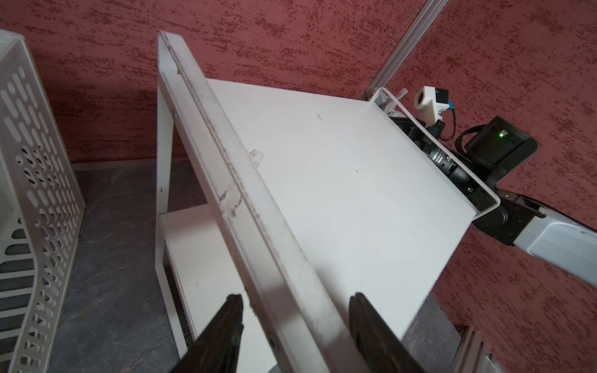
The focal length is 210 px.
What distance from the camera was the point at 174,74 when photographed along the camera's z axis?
0.134 metres

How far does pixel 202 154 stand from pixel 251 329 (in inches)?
7.67

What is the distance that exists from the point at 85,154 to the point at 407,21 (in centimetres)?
85.8

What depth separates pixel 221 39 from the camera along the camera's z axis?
0.391 meters

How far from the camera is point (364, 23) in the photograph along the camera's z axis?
0.530 metres

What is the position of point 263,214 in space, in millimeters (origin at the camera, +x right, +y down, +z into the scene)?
(-13, 11, 83)

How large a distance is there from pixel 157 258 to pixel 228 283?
19.0cm

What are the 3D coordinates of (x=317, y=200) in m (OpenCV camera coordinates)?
(0.014, 0.009, 0.132)

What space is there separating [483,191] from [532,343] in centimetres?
55.6

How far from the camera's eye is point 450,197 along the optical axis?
0.248m

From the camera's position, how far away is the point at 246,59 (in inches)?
17.48

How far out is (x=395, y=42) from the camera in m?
0.640

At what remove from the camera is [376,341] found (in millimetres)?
67

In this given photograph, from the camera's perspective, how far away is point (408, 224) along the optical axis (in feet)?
0.543

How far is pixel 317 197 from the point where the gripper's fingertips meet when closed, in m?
0.059

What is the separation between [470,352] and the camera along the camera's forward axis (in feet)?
1.900

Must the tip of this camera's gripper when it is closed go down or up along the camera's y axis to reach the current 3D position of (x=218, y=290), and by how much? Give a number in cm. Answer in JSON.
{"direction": "down", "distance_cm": 5.9}

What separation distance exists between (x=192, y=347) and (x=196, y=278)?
191 millimetres

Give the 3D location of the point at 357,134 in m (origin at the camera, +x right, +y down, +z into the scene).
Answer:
(0.062, -0.048, 0.215)

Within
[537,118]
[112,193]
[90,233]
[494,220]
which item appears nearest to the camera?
[494,220]

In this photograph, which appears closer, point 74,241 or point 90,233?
point 74,241

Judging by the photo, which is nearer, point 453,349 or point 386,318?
point 386,318

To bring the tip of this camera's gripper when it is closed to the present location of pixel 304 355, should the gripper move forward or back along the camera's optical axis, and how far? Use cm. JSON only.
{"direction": "back", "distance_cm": 2.0}

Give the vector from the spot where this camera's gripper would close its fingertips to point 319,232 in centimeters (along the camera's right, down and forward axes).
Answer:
(1.3, -2.5, 2.5)

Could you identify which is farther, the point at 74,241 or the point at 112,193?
the point at 112,193

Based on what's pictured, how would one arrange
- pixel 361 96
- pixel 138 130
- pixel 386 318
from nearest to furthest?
1. pixel 386 318
2. pixel 138 130
3. pixel 361 96

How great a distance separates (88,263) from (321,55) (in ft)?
2.019
